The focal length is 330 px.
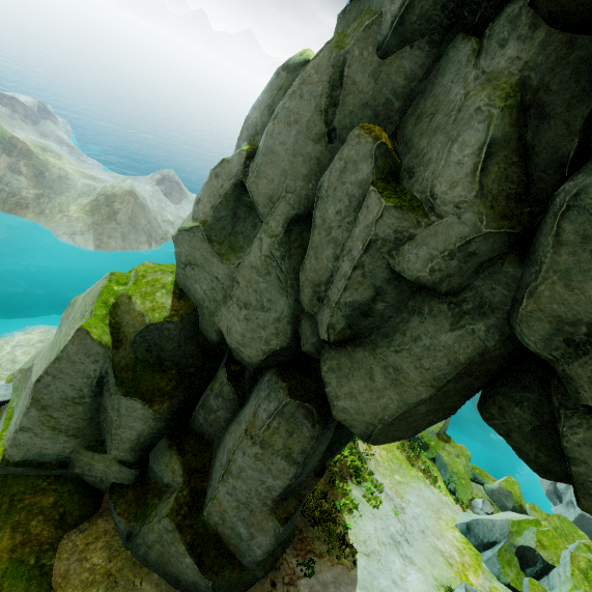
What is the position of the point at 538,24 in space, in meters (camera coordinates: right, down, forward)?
(2.69, -3.01, 3.58)

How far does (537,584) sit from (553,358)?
15598 mm

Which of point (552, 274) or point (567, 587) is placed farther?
point (567, 587)

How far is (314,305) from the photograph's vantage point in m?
6.42

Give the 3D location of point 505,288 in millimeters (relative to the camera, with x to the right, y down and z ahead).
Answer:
(2739, -96, 4225)

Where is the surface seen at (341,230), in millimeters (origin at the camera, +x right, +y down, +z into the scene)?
(768, -1090, 5510)

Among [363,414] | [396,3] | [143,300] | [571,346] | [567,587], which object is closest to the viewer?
[571,346]

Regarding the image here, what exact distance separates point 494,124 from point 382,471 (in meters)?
19.0

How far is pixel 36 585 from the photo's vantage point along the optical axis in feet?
27.7

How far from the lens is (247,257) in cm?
717

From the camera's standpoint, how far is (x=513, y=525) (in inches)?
600

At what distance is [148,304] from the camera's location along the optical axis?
9.53 metres

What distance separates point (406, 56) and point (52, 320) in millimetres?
32678

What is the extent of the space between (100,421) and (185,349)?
3316mm

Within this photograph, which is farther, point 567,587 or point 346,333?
point 567,587

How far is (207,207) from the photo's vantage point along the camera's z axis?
760 centimetres

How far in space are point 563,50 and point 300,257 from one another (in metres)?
4.71

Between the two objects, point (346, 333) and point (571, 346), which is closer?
point (571, 346)

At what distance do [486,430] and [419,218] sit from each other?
50146 millimetres

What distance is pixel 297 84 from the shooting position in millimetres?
5680

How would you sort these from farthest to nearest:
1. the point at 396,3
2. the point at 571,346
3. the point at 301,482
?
the point at 301,482
the point at 396,3
the point at 571,346

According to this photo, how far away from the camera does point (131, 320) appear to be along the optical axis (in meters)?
9.38

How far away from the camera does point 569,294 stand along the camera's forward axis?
3408 mm
